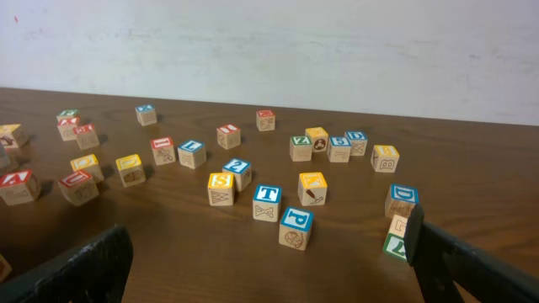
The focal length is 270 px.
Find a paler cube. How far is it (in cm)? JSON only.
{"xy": [221, 179], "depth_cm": 34.6}
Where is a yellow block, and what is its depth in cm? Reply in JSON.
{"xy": [313, 181], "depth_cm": 34.7}
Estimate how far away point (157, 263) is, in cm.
27.7
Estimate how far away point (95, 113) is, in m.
0.578
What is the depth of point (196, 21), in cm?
55.3
